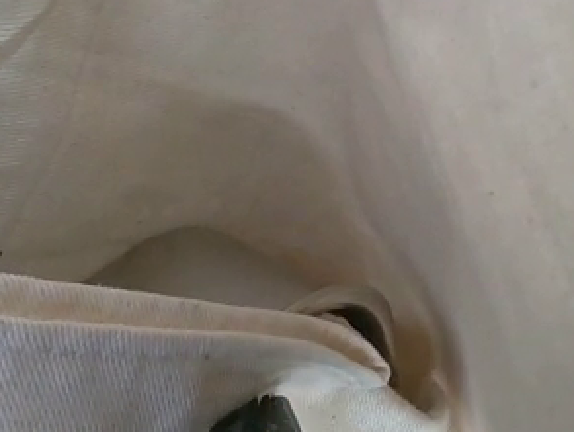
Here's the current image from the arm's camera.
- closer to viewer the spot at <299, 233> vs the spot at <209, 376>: the spot at <209, 376>
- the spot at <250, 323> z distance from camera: 14 cm
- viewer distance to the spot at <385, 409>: 17 cm
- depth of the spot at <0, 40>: 13 cm
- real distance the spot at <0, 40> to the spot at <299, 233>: 8 cm
